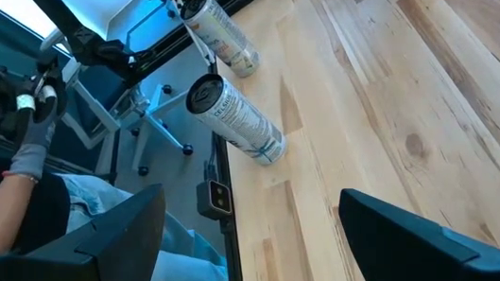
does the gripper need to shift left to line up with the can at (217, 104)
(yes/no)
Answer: Yes.
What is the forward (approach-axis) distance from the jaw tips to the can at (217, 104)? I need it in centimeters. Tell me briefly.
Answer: About 24 cm, forward only.
